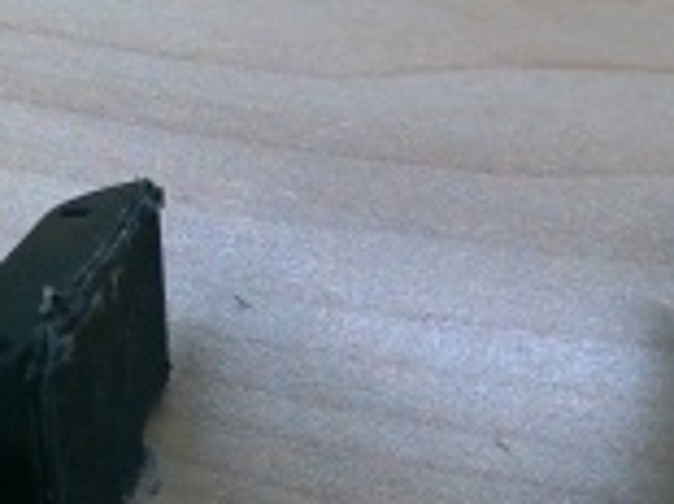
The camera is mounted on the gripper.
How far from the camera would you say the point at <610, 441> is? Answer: It's 10.2 cm away.
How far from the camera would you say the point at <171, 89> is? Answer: It's 12.4 cm away.
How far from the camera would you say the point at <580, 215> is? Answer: It's 11.4 cm away.
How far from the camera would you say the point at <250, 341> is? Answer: It's 10.8 cm away.
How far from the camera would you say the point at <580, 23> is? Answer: It's 12.8 cm away.
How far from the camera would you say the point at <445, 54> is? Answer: It's 12.6 cm away.
